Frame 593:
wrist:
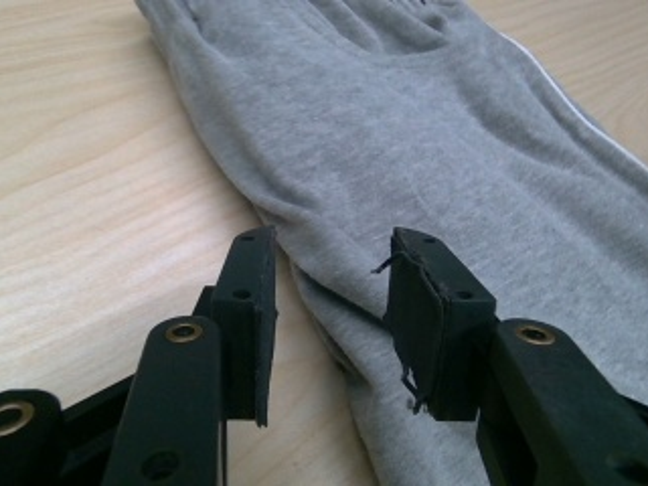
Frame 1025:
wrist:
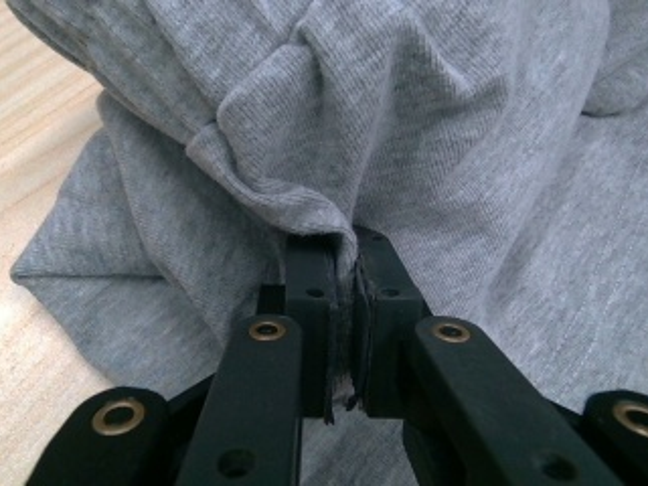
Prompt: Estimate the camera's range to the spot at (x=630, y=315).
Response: About 111 mm

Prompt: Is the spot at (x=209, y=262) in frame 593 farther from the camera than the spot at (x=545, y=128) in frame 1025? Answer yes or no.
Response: Yes

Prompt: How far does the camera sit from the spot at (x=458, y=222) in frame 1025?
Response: About 97 mm

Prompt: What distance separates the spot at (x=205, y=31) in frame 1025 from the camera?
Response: About 73 mm

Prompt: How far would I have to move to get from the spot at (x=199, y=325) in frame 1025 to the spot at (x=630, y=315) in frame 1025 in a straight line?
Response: About 104 mm

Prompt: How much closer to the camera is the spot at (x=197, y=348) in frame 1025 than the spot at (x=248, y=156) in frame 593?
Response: 79 mm

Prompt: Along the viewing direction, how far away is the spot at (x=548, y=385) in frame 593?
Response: About 63 mm

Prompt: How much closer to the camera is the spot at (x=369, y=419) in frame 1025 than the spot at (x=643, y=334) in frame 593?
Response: 93 mm

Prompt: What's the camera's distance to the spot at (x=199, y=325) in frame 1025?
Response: About 96 mm

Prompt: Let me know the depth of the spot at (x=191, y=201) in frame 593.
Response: About 166 mm

